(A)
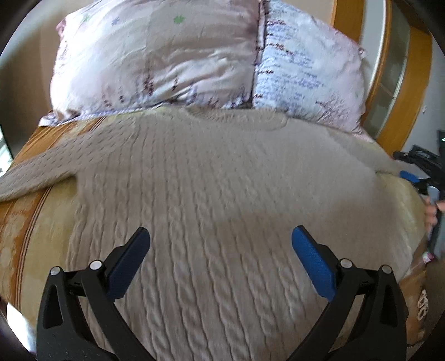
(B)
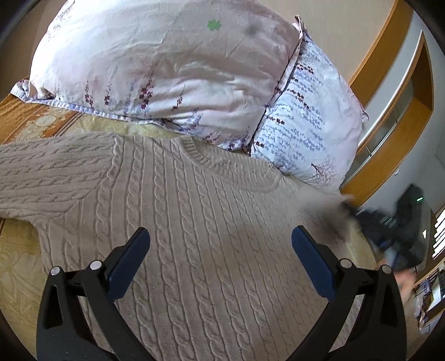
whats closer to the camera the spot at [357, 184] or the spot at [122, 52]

the spot at [122, 52]

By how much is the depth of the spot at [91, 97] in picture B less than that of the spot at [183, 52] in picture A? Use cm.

8.0 cm

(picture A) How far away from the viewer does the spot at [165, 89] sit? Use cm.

29.9 cm

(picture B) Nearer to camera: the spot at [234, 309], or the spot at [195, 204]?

the spot at [234, 309]

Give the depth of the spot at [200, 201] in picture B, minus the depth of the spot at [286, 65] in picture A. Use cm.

-10.3 cm

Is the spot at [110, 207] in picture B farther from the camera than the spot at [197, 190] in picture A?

no

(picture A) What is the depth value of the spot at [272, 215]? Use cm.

16.4 cm

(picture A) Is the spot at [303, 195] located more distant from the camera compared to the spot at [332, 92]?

no

